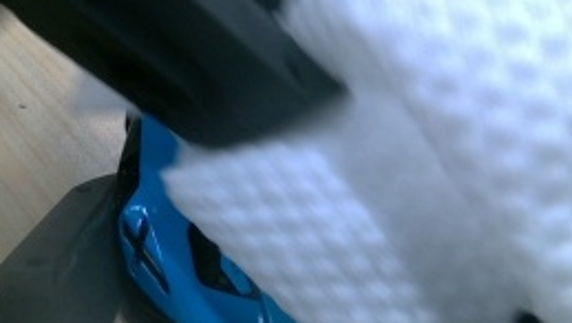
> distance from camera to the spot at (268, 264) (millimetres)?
61 millimeters
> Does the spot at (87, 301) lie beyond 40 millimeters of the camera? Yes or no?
yes
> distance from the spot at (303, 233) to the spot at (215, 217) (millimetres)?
12 millimeters
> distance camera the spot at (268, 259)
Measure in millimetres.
61 millimeters
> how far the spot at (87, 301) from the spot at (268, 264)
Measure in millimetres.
29 millimeters
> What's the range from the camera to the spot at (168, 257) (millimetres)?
81 millimeters
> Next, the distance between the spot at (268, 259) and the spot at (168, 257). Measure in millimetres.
27 millimeters
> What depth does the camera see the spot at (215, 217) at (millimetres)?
64 millimeters
